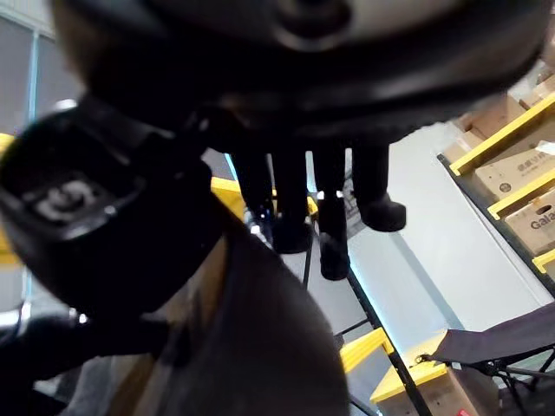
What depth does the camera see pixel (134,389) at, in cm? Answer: 7.7 cm
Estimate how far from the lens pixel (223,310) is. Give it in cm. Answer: 6.6 cm
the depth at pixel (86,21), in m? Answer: 0.043 m
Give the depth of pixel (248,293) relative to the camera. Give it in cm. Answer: 7.4 cm
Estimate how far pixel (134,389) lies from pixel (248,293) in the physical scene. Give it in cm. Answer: 4.5 cm
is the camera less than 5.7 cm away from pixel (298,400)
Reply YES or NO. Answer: NO
